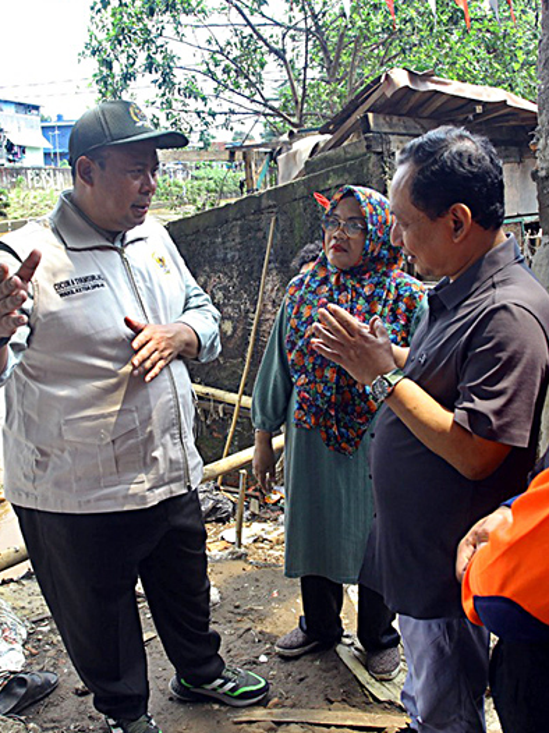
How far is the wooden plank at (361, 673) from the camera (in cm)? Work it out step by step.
Endpoints: (334, 649), (403, 682)
True size: about 30.5 cm
Size in the image = sqrt((403 - 334)^2 + (682 - 649)^2) = 76 px
Focal length: about 720 px
Depth = focal length * true size / size in the image = 720 * 30.5 / 76 = 288.9 cm
